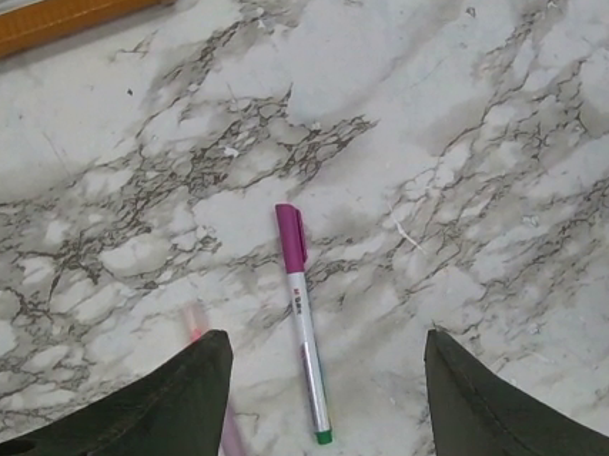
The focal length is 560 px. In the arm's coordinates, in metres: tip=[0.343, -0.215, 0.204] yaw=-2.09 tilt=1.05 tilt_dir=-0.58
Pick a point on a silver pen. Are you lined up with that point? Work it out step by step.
Silver pen: pixel (307, 352)
Spot straight below the gripper: (308, 359)
Gap right in the picture ≈ -0.001 m
Gap up in the picture ≈ 0.004 m
Picture right, in the arm's axes = (cos(yaw), sin(yaw)) = (cos(-2.09), sin(-2.09)) = (-0.496, -0.868)
Picture up, in the arm's axes = (-sin(yaw), cos(yaw)) = (0.868, -0.496)
Move = gap right × picture right + gap up × picture up = -0.001 × (-0.496, -0.868) + 0.004 × (0.868, -0.496) = (0.004, -0.001) m
Target = tip + move = (0.343, -0.215) + (0.004, -0.001) = (0.347, -0.216) m
Length of the move = √(0.004² + (-0.001)²) = 0.004 m
Lined up (within 0.02 m)? 0.004 < 0.02, so yes
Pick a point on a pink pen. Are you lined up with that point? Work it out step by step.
Pink pen: pixel (233, 439)
Spot straight below the gripper: (308, 359)
Gap right in the picture ≈ -0.042 m
Gap up in the picture ≈ -0.045 m
Picture right, in the arm's axes = (cos(yaw), sin(yaw)) = (cos(-2.09), sin(-2.09)) = (-0.496, -0.868)
Picture up, in the arm's axes = (-sin(yaw), cos(yaw)) = (0.868, -0.496)
Move = gap right × picture right + gap up × picture up = -0.042 × (-0.496, -0.868) + (-0.045) × (0.868, -0.496) = (-0.018, 0.059) m
Target = tip + move = (0.343, -0.215) + (-0.018, 0.059) = (0.325, -0.156) m
Length of the move = √((-0.018)² + 0.059²) = 0.062 m
Lined up (within 0.02 m)? 0.062 ≥ 0.02, so no
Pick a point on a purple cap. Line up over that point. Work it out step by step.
Purple cap: pixel (288, 230)
Spot straight below the gripper: (308, 359)
Gap right in the picture ≈ -0.013 m
Gap up in the picture ≈ 0.075 m
Picture right, in the arm's axes = (cos(yaw), sin(yaw)) = (cos(-2.09), sin(-2.09)) = (-0.496, -0.868)
Picture up, in the arm's axes = (-sin(yaw), cos(yaw)) = (0.868, -0.496)
Move = gap right × picture right + gap up × picture up = -0.013 × (-0.496, -0.868) + 0.075 × (0.868, -0.496) = (0.072, -0.026) m
Target = tip + move = (0.343, -0.215) + (0.072, -0.026) = (0.415, -0.241) m
Length of the move = √(0.072² + (-0.026)²) = 0.077 m
Lined up to begin with (within 0.02 m)? 0.077 ≥ 0.02, so no
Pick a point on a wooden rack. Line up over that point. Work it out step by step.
Wooden rack: pixel (20, 26)
Spot straight below the gripper: (308, 359)
Gap right in the picture ≈ -0.166 m
Gap up in the picture ≈ 0.185 m
Picture right, in the arm's axes = (cos(yaw), sin(yaw)) = (cos(-2.09), sin(-2.09)) = (-0.496, -0.868)
Picture up, in the arm's axes = (-sin(yaw), cos(yaw)) = (0.868, -0.496)
Move = gap right × picture right + gap up × picture up = -0.166 × (-0.496, -0.868) + 0.185 × (0.868, -0.496) = (0.243, 0.052) m
Target = tip + move = (0.343, -0.215) + (0.243, 0.052) = (0.586, -0.163) m
Length of the move = √(0.243² + 0.052²) = 0.249 m
Lined up to begin with (within 0.02 m)? 0.249 ≥ 0.02, so no
